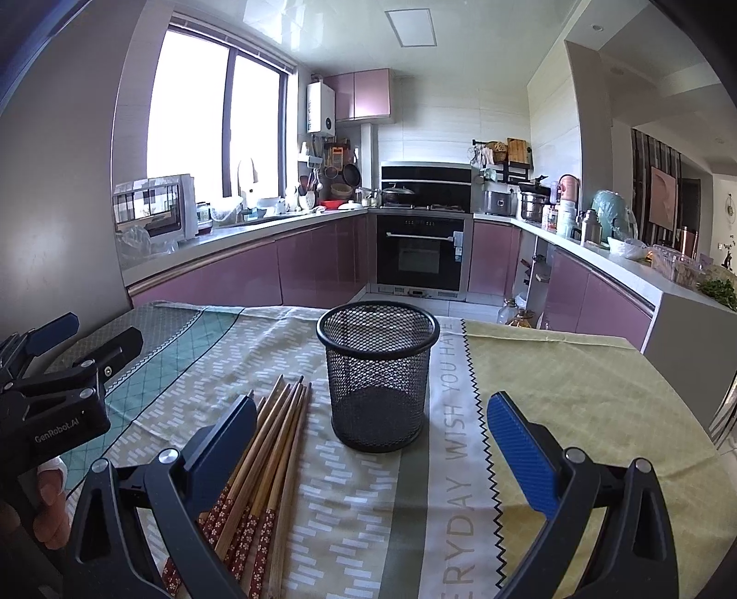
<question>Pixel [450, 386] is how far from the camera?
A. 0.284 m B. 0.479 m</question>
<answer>A.</answer>
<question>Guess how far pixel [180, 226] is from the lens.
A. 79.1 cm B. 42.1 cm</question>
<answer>A.</answer>
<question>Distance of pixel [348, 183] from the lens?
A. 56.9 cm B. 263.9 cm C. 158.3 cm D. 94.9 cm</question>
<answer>B.</answer>
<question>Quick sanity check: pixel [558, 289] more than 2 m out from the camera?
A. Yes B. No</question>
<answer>B.</answer>
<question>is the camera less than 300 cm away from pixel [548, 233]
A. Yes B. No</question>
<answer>A.</answer>
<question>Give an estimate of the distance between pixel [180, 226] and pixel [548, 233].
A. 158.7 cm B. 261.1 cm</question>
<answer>A.</answer>
